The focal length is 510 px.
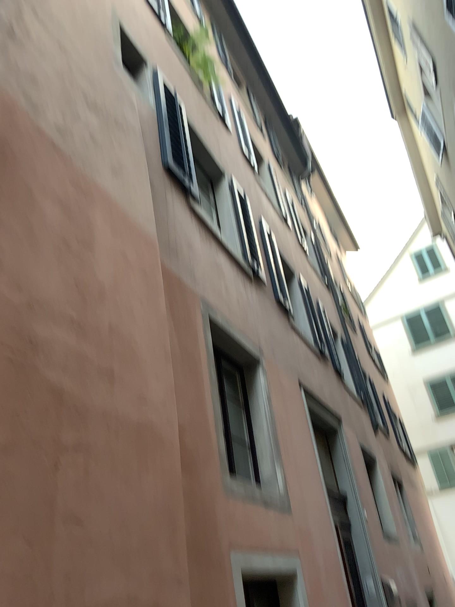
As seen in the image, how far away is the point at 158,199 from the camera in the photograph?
12.5 ft

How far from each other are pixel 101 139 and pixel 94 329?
1.43 m

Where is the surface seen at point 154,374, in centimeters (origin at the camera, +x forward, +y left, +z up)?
(262, 38, -37)

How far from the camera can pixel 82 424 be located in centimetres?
198

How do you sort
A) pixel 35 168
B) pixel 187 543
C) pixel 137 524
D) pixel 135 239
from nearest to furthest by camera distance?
pixel 137 524, pixel 35 168, pixel 187 543, pixel 135 239

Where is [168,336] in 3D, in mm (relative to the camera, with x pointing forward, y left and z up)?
(3055, 361, -208)

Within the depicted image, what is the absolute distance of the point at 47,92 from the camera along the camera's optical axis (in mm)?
2699

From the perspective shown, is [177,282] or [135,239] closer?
[135,239]

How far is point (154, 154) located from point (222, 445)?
231 cm

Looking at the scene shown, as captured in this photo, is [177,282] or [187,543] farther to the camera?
[177,282]

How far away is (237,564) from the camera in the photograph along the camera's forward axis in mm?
3189

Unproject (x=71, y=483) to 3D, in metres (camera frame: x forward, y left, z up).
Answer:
(1.81, 0.56, -0.65)

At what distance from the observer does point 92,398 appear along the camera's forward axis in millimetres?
2090

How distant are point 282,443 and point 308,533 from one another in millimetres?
787

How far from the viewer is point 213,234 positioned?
16.0 ft

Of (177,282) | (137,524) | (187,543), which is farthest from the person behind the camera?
(177,282)

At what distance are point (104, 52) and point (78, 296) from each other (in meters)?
2.41

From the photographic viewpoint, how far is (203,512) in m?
2.90

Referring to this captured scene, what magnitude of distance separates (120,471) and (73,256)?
0.98 metres

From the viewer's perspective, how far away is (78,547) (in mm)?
1738

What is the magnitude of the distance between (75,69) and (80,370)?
2083 millimetres

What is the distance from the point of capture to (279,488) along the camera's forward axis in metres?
4.25

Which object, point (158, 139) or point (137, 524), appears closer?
point (137, 524)
